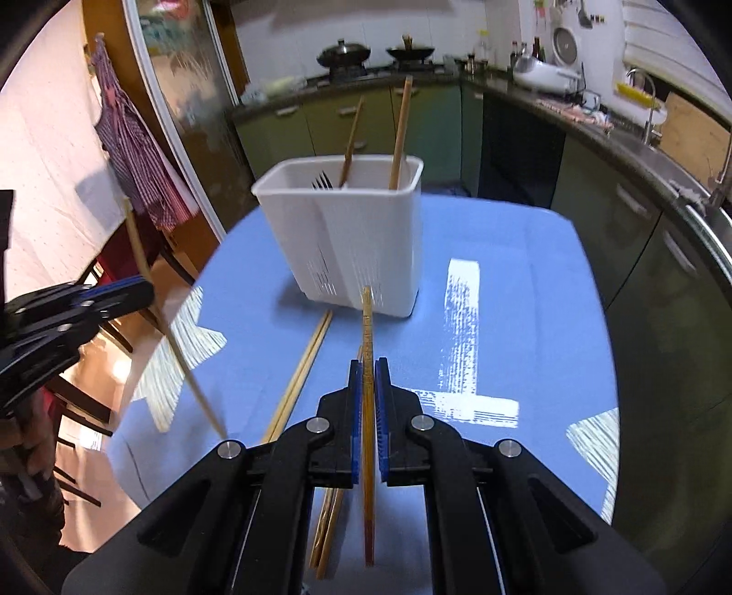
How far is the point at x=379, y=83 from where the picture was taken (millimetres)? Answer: 1137 millimetres
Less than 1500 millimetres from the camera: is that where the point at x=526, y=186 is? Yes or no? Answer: yes
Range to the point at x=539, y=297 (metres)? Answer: 0.293 metres
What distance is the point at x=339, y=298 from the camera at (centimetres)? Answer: 31.6 centimetres
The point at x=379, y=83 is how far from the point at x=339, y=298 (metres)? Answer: 1.401 metres
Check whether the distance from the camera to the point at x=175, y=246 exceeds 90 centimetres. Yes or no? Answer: yes
